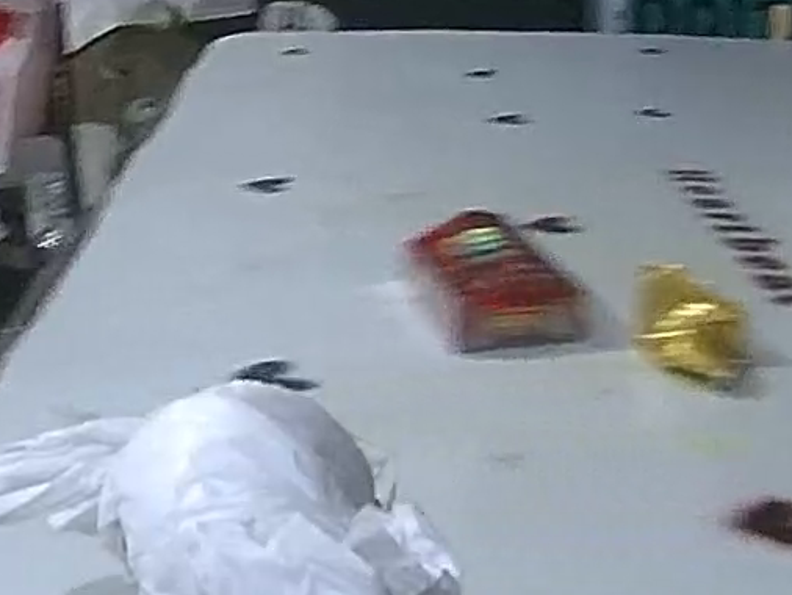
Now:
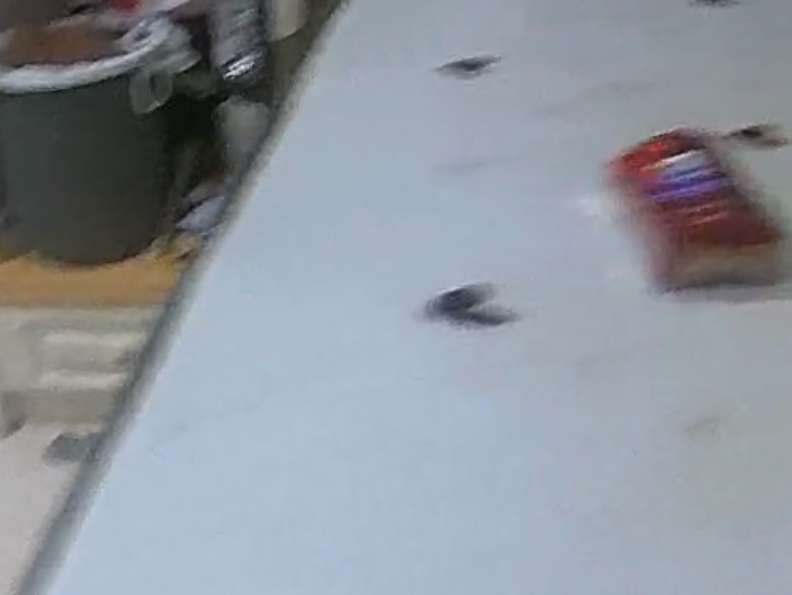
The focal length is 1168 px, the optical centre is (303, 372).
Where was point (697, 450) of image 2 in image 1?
[503, 479]
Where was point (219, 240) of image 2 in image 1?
[25, 335]
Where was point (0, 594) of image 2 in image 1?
out of view
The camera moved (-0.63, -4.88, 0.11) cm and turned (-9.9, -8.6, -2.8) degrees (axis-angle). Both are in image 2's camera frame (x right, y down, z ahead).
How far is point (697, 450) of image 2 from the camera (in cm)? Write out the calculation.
Same point in image 1: (503, 479)
Lens distortion: too large to triangulate
Estimated depth ≈ 35.4 cm
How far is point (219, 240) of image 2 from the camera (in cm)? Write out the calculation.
Same point in image 1: (25, 335)
Lens distortion: small
Corrected for the turn = (25, 335) rotated by (9.9, 8.6, 2.8) degrees = (209, 124)
Disparity in y = 124 - 240 = -116 px
Pixels from centre = 124 - 372 = -248 px
Depth = (focal length * move down - pixels from centre * move ahead) / disparity = (1168 * (-4.88) - (-248) * 0.11) / (-116) = (-5699.84 - (-27.28)) / (-116) = -5672.56 / (-116) = 48.9 cm
